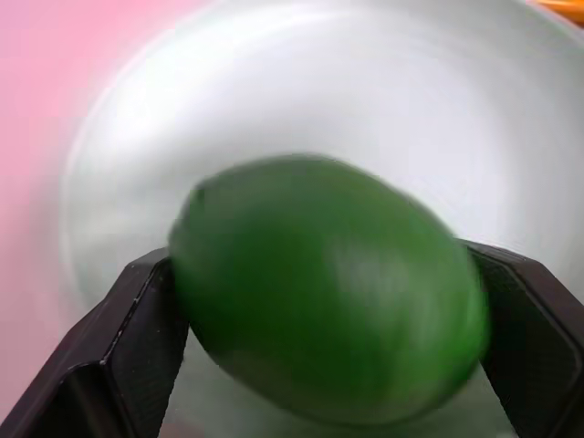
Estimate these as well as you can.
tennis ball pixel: No tennis ball in view
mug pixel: No mug visible
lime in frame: True
